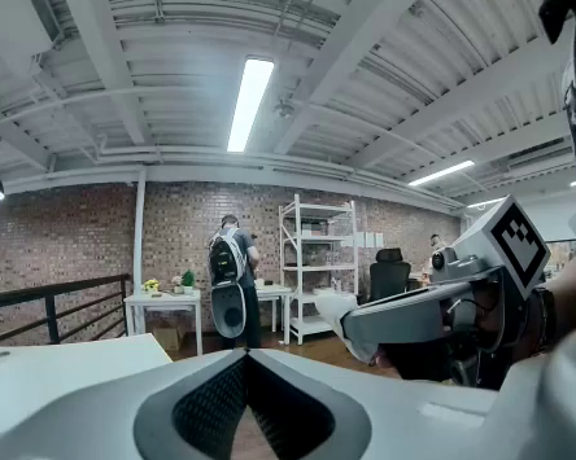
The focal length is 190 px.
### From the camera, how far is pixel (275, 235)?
3.11 metres.

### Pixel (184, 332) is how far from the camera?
2.10 metres.

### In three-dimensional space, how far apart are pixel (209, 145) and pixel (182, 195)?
0.92 metres.

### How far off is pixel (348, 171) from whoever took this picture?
3.40 metres.

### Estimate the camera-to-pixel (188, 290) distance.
1.90 metres.

